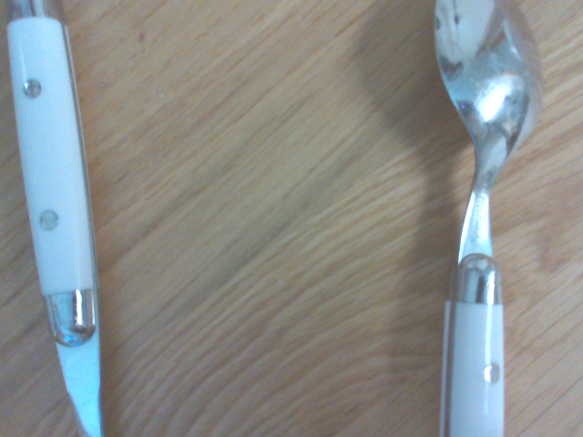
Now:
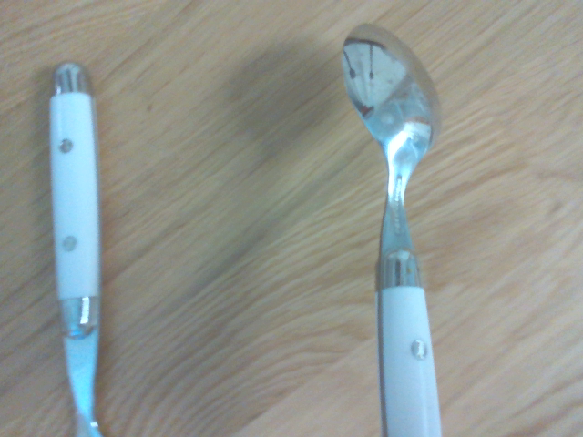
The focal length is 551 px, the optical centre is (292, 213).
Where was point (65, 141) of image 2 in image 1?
[31, 82]
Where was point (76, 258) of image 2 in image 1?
[60, 239]
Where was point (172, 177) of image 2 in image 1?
[182, 126]
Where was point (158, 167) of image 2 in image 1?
[162, 113]
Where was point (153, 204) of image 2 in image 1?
[158, 164]
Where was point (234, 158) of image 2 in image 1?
[265, 99]
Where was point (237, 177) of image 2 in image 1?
[270, 125]
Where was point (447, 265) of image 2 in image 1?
[562, 236]
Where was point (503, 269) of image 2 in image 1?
out of view
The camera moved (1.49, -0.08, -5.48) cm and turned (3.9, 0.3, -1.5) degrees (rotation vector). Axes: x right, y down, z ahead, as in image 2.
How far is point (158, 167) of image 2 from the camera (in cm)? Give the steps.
Same point in image 1: (162, 113)
Lens distortion: small
Without the rotation = (162, 113) rotated by (-3.9, -0.3, 1.5) degrees = (162, 148)
Disparity in y = 148 - 167 = -19 px
Pixels from centre = 148 - 213 = -65 px
Depth = (focal length * move down - pixels from centre * move ahead) / disparity = (551 * (-0.08) - (-65) * (-5.48)) / (-19) = (-44.08 - 356.2) / (-19) = -400.28 / (-19) = 21.1 cm
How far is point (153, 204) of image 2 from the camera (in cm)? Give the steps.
Same point in image 1: (158, 164)
Lens distortion: small
Without the rotation = (158, 164) rotated by (-3.9, -0.3, 1.5) degrees = (156, 198)
Disparity in y = 198 - 204 = -6 px, too small to triangulate
Depth by eye ~ 21.7 cm
